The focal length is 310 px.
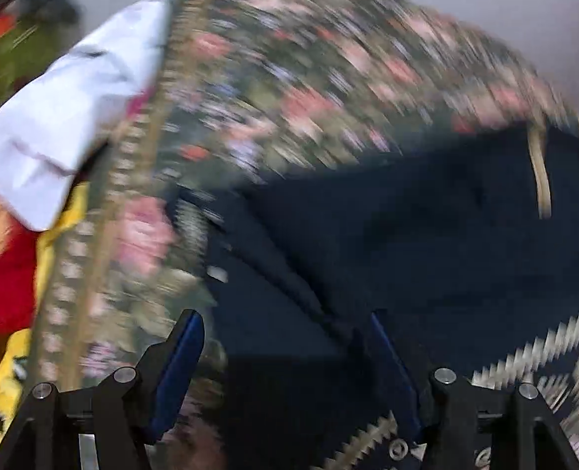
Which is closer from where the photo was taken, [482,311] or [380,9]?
[482,311]

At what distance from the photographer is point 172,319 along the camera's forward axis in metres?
0.174

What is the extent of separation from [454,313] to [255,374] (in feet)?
0.416

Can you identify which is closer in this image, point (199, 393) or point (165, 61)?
point (199, 393)

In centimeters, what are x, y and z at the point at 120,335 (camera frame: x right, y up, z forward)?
(-10.5, -6.2, 16.2)

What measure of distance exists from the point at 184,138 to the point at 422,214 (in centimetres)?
21.6

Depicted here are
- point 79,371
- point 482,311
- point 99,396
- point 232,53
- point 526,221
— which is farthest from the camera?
point 232,53

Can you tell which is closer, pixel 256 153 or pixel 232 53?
pixel 256 153

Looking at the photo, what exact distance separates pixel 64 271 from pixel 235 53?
29.3cm

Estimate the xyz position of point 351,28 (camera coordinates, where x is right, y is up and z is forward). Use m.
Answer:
(0.087, 0.289, 0.349)

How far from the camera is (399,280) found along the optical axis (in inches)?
7.04

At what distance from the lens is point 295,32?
33.5 cm

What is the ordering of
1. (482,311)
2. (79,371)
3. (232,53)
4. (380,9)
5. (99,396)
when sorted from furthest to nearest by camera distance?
1. (380,9)
2. (232,53)
3. (482,311)
4. (79,371)
5. (99,396)

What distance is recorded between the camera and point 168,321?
0.567ft

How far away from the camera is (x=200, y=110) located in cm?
27.9

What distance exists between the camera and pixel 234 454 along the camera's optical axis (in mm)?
140

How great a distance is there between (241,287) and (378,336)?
0.109 m

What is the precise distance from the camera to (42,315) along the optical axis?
15.5 cm

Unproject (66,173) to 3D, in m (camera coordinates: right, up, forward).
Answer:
(-0.229, 0.064, 0.250)

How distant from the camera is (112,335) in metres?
0.161

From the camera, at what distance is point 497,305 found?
0.545ft

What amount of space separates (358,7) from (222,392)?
1.654ft

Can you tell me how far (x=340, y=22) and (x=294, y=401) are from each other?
0.442 meters
